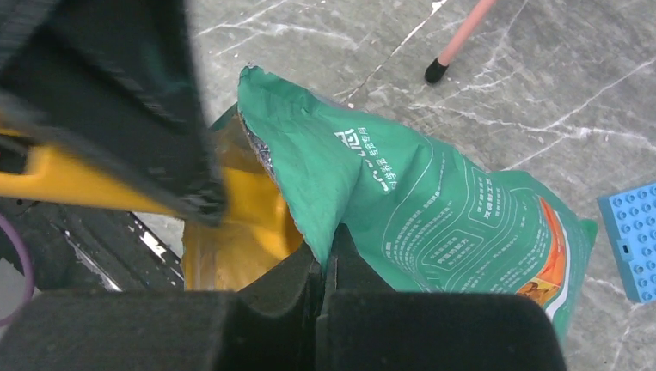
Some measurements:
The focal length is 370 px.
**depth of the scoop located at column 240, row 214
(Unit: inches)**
~6.0 in.

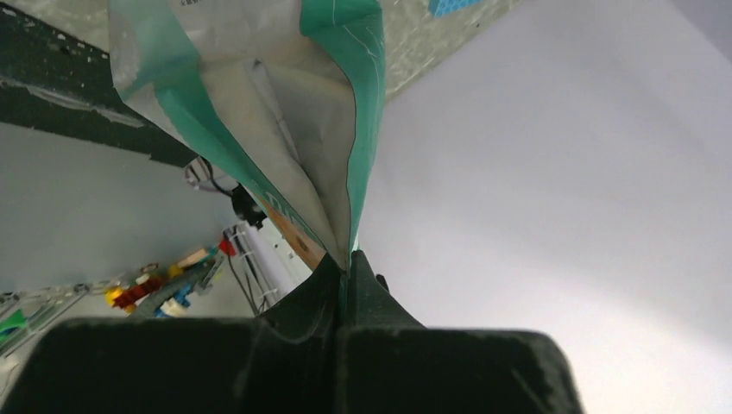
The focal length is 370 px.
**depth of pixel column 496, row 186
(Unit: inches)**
~30.0 in.

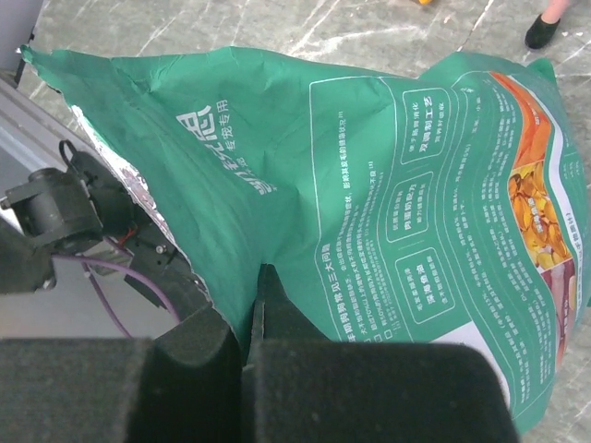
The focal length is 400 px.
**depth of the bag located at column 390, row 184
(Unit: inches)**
~6.4 in.

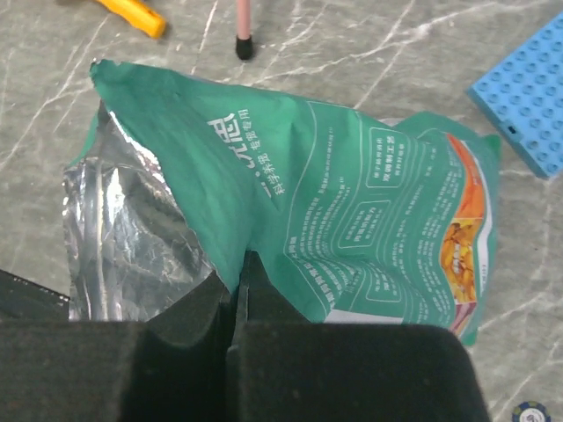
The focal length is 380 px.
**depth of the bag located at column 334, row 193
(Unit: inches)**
~6.8 in.

